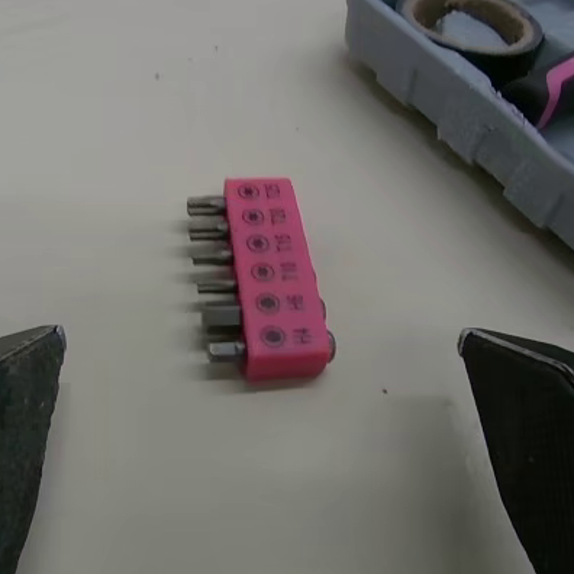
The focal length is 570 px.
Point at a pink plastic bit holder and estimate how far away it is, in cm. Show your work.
Position in the image: (279, 271)
Endpoints: (198, 290), (314, 271)
Size in pixels = √((314 − 198)² + (290 − 271)²) = 118 px
True size ≈ 2.3 cm
Depth = focal length × true size / size in pixels = 570 × 2.3 / 118 = 11.1 cm
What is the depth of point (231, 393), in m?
0.104
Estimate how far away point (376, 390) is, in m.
0.106
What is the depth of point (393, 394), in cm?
10.6
